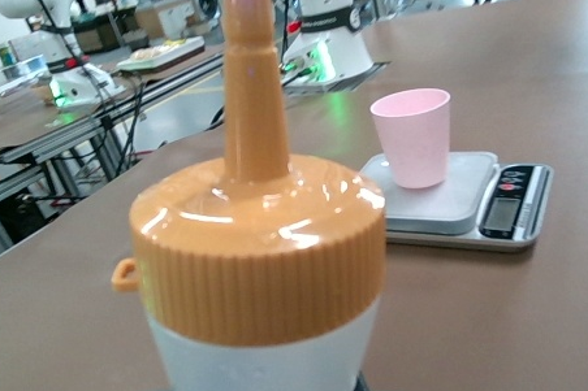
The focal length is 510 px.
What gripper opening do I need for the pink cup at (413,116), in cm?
Best guess: 6.7 centimeters.
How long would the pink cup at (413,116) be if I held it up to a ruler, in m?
Maybe 0.103 meters.
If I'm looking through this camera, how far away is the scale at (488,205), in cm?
I'd say 47.7 centimeters.
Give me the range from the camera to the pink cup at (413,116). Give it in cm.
About 45.7 centimeters from the camera.
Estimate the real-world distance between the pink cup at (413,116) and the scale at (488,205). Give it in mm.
That's roughly 113 millimeters.
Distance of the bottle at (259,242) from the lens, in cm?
Maybe 8.1 centimeters.
